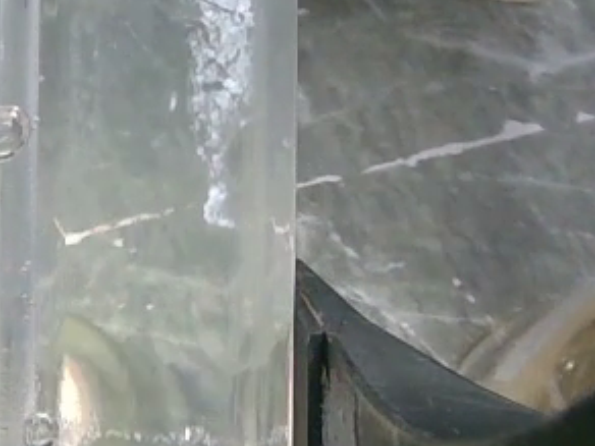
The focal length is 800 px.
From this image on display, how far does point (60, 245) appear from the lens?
10.9 centimetres

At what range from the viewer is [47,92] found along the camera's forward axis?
109 millimetres

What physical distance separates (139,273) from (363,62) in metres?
0.366

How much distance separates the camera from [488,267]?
43.5 centimetres

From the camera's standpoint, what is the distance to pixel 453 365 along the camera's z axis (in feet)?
1.361

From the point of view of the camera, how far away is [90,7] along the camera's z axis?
0.109m

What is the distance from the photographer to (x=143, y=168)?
11.0cm

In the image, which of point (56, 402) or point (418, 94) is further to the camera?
point (418, 94)

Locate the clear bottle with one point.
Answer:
(133, 98)

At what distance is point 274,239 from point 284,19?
0.031m

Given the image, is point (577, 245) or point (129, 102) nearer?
point (129, 102)

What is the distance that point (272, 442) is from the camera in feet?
0.365

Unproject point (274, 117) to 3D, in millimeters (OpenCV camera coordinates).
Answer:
(-3, -15, 112)

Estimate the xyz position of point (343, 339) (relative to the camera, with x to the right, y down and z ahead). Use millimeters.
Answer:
(6, 15, 107)

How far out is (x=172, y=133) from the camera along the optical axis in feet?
0.362

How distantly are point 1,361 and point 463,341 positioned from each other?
13.57 inches

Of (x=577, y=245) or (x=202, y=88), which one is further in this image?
(x=577, y=245)
